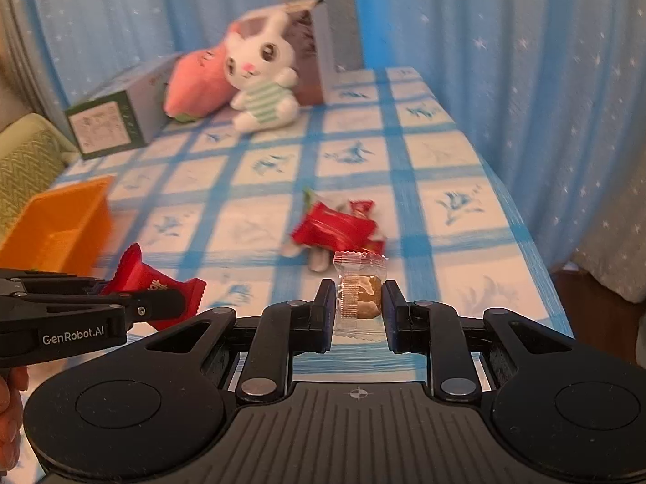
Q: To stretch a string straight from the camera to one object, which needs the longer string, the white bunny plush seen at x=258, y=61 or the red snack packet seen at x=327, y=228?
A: the white bunny plush
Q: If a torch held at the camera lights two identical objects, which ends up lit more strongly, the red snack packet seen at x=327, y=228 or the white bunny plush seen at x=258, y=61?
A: the red snack packet
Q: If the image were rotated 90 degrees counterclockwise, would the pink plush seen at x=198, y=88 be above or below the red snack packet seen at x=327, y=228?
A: below
